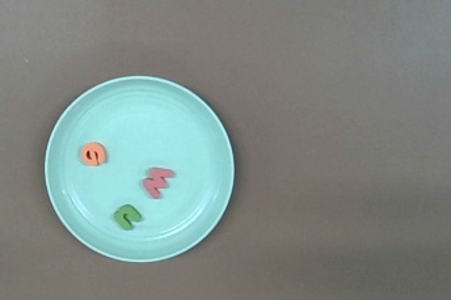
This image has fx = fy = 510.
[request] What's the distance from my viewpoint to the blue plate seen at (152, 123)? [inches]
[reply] 21.4 inches
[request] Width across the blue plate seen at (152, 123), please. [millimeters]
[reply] 198 millimeters
